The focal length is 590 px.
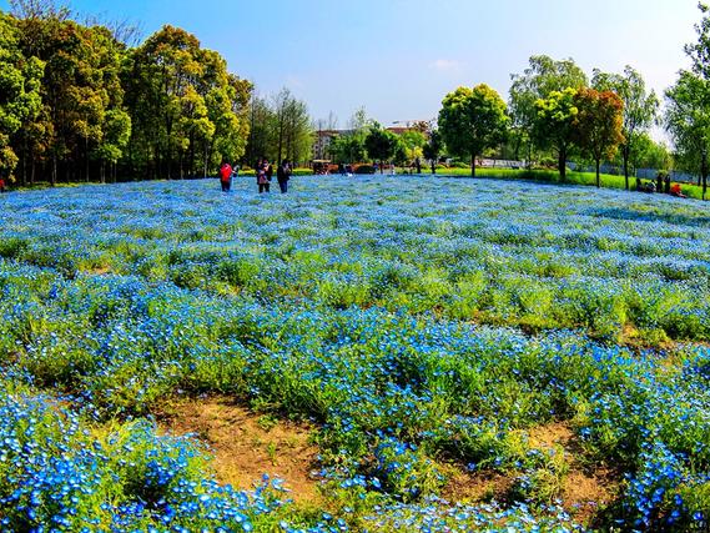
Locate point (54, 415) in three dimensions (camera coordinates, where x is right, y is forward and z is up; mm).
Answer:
(-2713, 5319, -1340)

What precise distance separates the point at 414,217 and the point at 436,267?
889 cm

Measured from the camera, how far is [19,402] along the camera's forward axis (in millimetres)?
5423

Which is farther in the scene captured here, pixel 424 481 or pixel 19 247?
pixel 19 247

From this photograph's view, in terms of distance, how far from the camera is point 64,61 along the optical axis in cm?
4261

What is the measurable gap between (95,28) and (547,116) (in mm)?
44167

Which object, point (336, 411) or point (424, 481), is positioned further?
point (336, 411)

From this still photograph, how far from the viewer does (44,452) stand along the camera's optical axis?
4638 mm

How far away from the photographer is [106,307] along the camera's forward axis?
897 centimetres

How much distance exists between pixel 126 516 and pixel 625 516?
3794 millimetres

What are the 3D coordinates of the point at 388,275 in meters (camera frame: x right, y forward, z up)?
(0.69, 11.94, -0.18)

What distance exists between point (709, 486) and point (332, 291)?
6.78m

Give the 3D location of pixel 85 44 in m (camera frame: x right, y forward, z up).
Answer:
(-20.14, 44.05, 16.60)

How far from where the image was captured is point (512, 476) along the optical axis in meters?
5.22

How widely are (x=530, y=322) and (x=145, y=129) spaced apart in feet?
178

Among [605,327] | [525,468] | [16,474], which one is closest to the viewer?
[16,474]

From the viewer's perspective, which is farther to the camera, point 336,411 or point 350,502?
point 336,411

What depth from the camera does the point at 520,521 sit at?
14.0 ft

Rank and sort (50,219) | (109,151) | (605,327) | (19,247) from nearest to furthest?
(605,327) < (19,247) < (50,219) < (109,151)

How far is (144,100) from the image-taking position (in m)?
55.1

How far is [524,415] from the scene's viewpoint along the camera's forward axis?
614 centimetres

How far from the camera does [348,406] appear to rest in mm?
5977

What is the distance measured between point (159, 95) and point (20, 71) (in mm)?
17452
